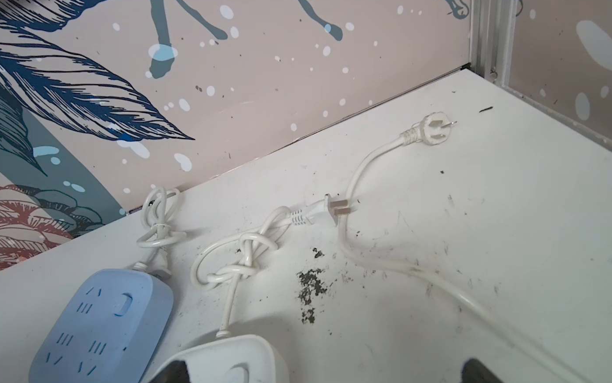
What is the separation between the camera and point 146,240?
1.181 feet

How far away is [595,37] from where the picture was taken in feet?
0.914

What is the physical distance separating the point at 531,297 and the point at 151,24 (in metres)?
0.434

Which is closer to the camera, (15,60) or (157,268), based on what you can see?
(157,268)

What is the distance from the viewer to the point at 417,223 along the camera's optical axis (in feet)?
0.843

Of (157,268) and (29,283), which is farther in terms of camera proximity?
(29,283)

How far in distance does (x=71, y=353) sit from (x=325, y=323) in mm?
206

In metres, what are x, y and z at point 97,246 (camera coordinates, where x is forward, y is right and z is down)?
(0.401, -0.269, 0.068)

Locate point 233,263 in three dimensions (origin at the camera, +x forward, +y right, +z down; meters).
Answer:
(0.300, -0.071, 0.068)

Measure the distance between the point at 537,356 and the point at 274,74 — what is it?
0.380 m

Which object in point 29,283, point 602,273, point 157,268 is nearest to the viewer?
point 602,273

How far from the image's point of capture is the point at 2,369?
1.007 ft

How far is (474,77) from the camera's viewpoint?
380mm

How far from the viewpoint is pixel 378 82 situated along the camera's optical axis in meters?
0.431

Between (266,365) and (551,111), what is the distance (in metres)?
0.428

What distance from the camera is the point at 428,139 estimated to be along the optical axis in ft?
1.013

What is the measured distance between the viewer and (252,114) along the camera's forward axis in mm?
424

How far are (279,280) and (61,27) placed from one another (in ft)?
1.115

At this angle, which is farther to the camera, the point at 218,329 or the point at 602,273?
the point at 218,329

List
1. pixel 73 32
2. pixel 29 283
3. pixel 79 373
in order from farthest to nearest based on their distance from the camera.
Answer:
pixel 29 283 → pixel 73 32 → pixel 79 373

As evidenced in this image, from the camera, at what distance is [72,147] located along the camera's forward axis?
40.3 centimetres

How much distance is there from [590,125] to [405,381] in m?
0.345

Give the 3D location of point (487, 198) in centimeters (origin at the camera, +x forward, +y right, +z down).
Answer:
(24.9, 16.0, 0.6)
